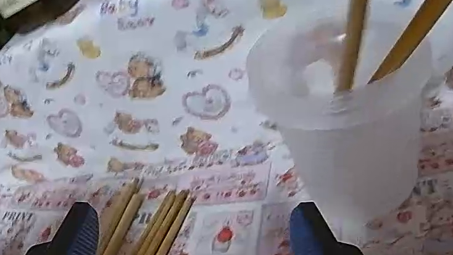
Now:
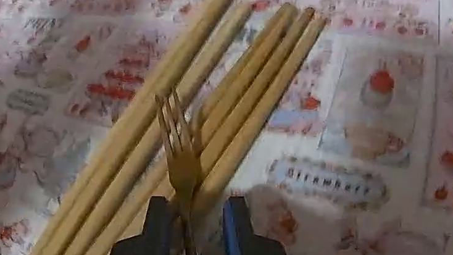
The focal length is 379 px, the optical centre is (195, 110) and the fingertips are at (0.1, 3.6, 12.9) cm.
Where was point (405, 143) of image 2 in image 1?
out of view
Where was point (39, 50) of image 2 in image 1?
[17, 238]
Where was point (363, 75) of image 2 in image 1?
[214, 232]
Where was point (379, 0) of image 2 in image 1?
[229, 175]
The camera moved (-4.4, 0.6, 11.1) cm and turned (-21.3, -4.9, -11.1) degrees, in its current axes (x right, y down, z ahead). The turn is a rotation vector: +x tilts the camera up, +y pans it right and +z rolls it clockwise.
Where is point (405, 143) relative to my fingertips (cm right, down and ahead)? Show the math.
In image 1: out of view, so can't triangulate
Estimated depth ≈ 12.7 cm
Right of the camera ≈ 7.9 cm
Down from the camera ≈ 1.2 cm
Offset = (right, down, depth) - fingertips = (7.9, 1.2, 12.7) - (0.1, 3.6, 12.9) = (7.8, -2.4, -0.2) cm
Between the fingers? no
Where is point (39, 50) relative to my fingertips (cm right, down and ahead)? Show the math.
In image 1: (17, 238)
Lens distortion: too large to triangulate
Estimated depth ≈ 24.9 cm
Right of the camera ≈ -11.0 cm
Down from the camera ≈ -4.2 cm
Offset = (right, down, depth) - fingertips = (-11.0, -4.2, 24.9) - (0.1, 3.6, 12.9) = (-11.1, -7.8, 12.0) cm
Between the fingers? no
